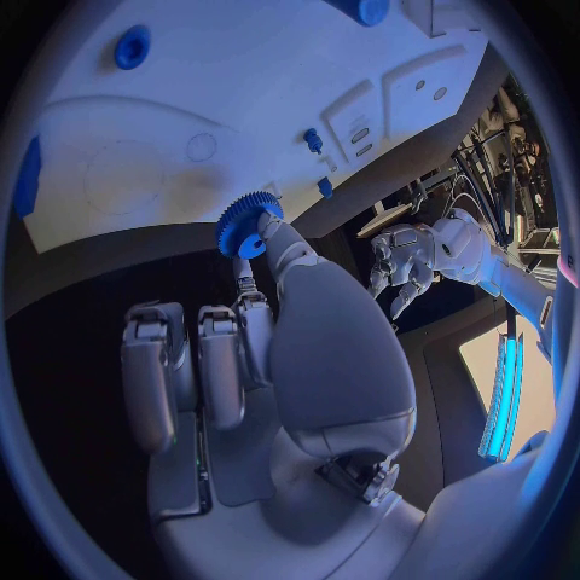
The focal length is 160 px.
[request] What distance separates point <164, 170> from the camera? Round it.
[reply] around 9 cm
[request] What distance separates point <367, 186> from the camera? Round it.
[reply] around 34 cm
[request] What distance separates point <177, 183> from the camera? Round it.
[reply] around 11 cm
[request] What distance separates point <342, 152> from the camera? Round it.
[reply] around 18 cm
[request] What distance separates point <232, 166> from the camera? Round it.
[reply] around 13 cm
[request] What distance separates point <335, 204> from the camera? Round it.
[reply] around 39 cm
